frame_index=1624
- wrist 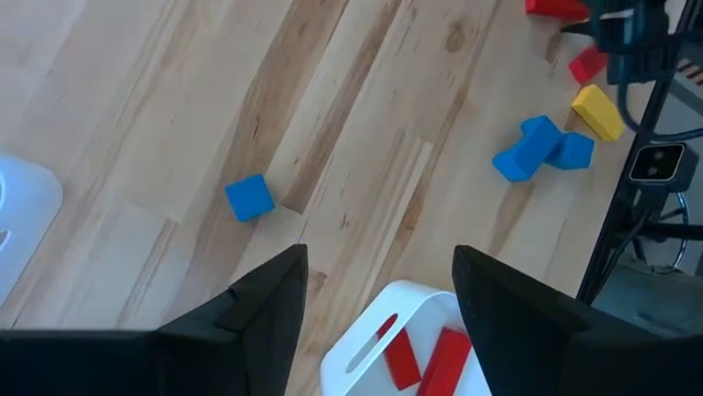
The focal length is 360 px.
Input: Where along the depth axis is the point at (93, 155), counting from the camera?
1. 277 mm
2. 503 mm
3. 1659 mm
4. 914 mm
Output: 1
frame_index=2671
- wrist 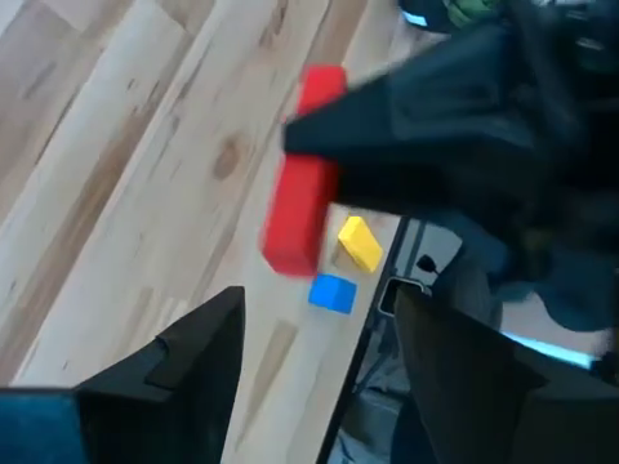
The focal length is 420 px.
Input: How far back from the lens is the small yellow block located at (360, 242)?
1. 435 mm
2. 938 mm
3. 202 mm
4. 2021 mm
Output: 1
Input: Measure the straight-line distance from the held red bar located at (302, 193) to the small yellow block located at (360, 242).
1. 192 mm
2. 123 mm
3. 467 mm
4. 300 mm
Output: 4
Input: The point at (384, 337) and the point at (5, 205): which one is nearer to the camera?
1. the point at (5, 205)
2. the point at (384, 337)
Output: 1
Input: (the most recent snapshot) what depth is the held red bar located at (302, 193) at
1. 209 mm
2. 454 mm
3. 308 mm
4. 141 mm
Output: 4
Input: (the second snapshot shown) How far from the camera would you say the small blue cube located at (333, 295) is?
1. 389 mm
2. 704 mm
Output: 1
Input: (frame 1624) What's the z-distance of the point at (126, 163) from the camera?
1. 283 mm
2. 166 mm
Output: 1
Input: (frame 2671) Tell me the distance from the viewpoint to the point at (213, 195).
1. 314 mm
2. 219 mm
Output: 1
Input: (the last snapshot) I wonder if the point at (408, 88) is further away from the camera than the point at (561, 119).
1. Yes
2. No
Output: 1
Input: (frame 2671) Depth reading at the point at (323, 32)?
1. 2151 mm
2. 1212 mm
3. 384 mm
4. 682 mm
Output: 3
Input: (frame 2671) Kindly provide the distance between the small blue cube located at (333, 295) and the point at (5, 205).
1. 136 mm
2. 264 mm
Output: 2
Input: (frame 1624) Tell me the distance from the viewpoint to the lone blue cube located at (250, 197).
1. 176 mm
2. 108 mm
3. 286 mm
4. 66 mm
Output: 3
